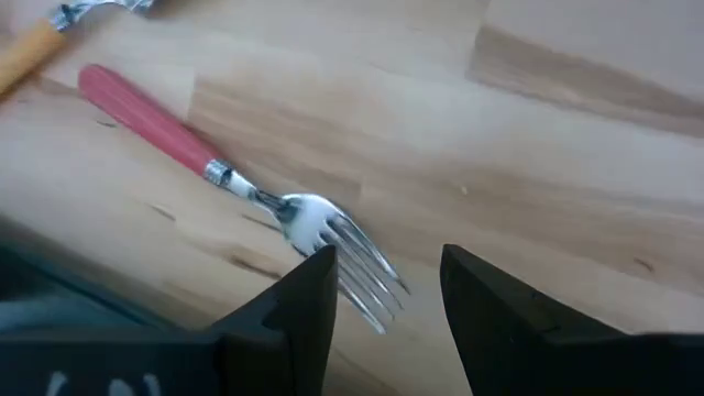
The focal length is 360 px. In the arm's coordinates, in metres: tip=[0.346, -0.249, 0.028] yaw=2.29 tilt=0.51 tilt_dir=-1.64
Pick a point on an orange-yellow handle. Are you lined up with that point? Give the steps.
Orange-yellow handle: pixel (37, 44)
Going straight down, the gripper lands at: (404, 250)
Offset right in the picture ≈ -0.190 m
Offset up in the picture ≈ 0.099 m
Picture right, in the arm's axes = (cos(yaw), sin(yaw)) = (cos(2.29), sin(2.29)) = (-0.659, 0.752)
Picture up, in the arm's axes = (-sin(yaw), cos(yaw)) = (-0.752, -0.659)
Move = offset right × picture right + offset up × picture up = -0.190 × (-0.659, 0.752) + 0.099 × (-0.752, -0.659) = (0.051, -0.208) m
New position = tip + move = (0.346, -0.249) + (0.051, -0.208) = (0.397, -0.457) m
Length of the move = √(0.051² + (-0.208)²) = 0.214 m
Lined up (within 0.02 m)? 0.214 ≥ 0.02, so no
